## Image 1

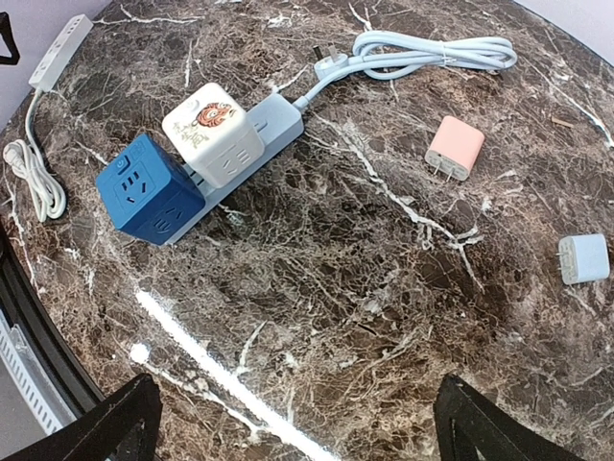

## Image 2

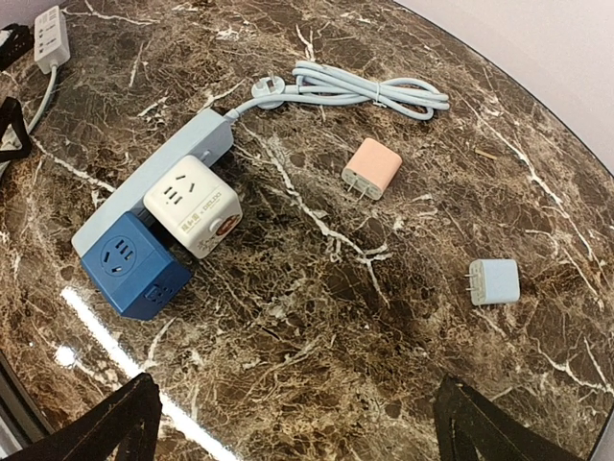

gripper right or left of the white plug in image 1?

right

